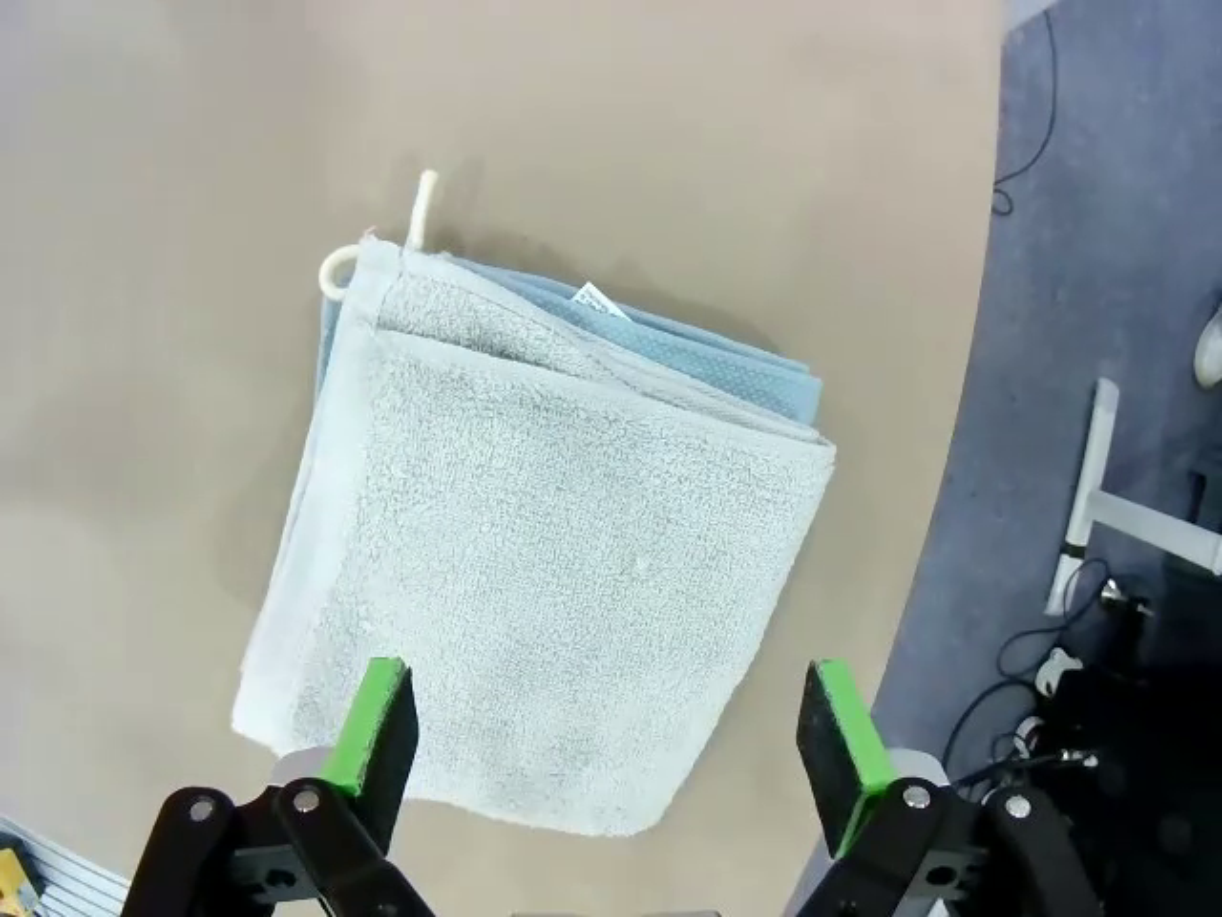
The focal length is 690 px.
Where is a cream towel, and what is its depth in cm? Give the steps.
Position in the image: (554, 574)
Opposite edges: (299, 485), (759, 636)
Size in pixels = √((759 - 299)² + (636 - 485)²) = 484 px
True size ≈ 17.5 cm
Distance from the camera = focal length · true size / size in pixels = 690 · 17.5 / 484 = 24.9 cm
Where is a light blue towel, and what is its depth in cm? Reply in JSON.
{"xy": [736, 367], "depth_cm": 22.9}
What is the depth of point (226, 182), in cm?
23.7
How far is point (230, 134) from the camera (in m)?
0.233
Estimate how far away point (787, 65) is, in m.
0.240
